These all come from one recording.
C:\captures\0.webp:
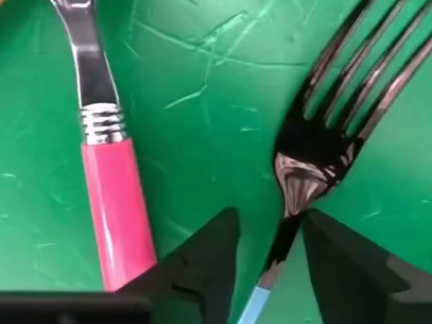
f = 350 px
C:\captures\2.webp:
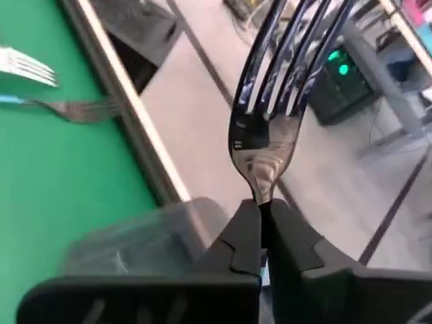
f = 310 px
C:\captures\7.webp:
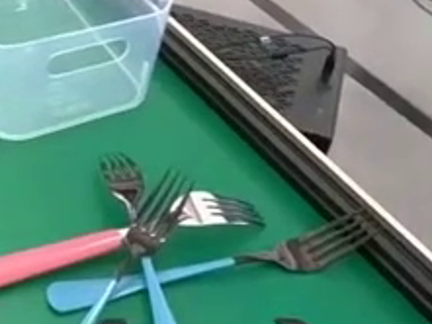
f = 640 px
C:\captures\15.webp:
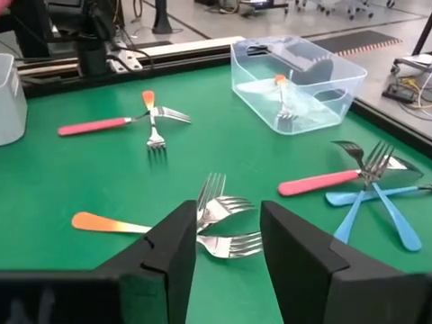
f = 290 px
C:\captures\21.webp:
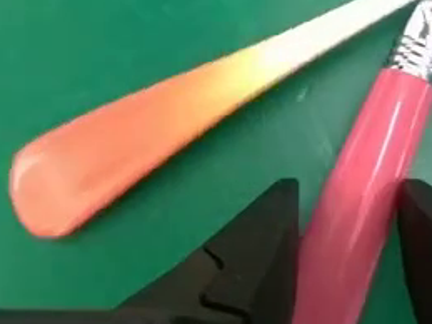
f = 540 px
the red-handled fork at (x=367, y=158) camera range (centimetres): 10.7
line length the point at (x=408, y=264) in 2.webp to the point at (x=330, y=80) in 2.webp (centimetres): 162.3
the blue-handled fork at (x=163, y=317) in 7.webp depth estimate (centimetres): 33.8
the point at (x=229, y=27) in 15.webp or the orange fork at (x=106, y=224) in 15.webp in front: orange fork at (x=106, y=224) in 15.webp
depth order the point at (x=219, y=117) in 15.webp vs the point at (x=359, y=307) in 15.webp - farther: point at (x=219, y=117) in 15.webp
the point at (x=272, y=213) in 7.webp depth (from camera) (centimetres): 42.6
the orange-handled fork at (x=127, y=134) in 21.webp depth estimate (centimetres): 11.5
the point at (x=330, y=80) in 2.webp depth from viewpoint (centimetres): 247.2
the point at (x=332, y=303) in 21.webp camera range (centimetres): 10.3
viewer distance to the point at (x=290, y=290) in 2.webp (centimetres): 6.6
